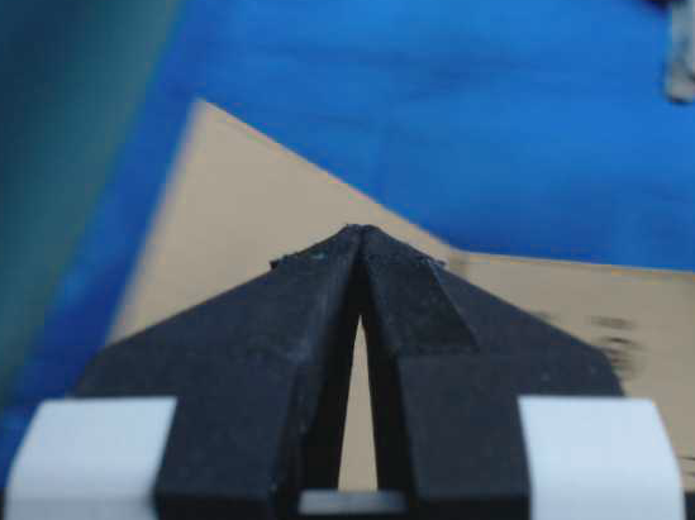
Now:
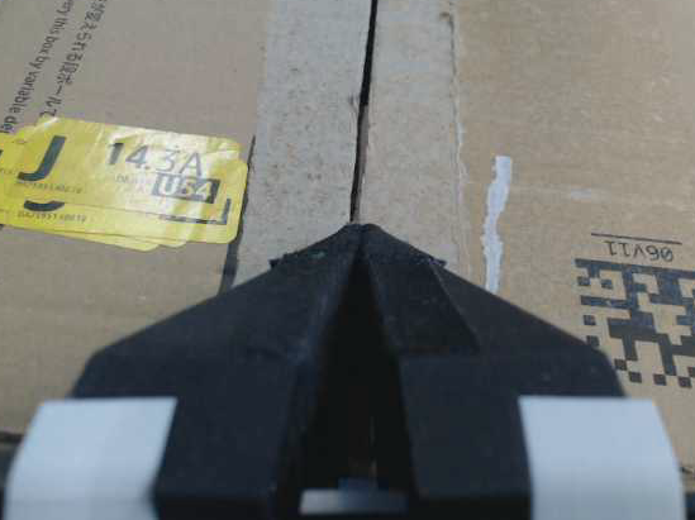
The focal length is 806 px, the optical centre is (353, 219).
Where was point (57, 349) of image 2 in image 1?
out of view
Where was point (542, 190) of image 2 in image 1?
out of view
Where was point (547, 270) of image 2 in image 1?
out of view
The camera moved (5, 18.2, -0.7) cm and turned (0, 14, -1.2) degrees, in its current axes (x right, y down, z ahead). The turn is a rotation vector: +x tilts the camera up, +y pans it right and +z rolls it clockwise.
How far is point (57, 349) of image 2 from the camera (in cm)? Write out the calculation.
In image 1: out of view, so can't triangulate
Depth by eye: about 17.1 cm
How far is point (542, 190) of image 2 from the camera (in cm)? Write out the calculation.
In image 1: out of view, so can't triangulate
Depth by eye: about 19.4 cm
